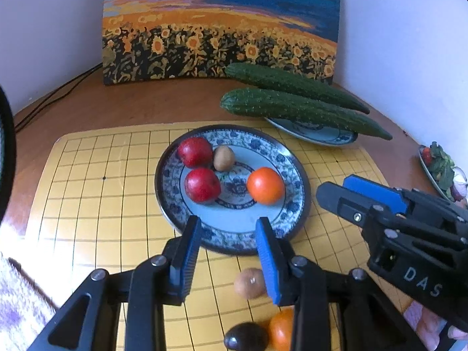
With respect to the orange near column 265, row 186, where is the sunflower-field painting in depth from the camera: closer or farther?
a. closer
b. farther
b.
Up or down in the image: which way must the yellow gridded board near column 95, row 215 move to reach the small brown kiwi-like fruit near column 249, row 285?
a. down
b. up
a.
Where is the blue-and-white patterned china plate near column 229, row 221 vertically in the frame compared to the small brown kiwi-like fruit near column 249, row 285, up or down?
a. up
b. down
a.
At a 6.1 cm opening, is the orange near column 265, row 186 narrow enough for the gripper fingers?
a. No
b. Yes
b.
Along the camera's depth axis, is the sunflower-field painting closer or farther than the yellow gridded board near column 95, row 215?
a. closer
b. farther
b.
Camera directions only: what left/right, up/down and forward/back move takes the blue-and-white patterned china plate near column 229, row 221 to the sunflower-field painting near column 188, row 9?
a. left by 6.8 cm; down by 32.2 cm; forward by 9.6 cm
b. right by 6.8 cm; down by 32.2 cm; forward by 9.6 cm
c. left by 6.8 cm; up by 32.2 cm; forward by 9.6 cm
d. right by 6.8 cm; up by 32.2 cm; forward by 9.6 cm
c.
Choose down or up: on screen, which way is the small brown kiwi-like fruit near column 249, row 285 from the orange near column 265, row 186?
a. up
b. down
b.
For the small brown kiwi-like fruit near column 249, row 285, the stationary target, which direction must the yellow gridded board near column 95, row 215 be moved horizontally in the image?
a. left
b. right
b.
